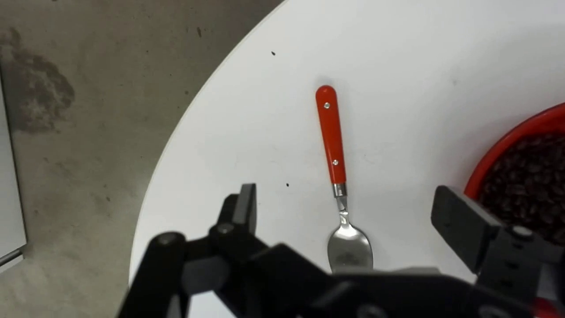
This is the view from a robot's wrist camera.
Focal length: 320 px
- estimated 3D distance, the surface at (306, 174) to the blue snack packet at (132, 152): Not in view
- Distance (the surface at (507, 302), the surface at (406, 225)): 23.4 centimeters
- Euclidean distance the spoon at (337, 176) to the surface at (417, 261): 11.4 centimeters
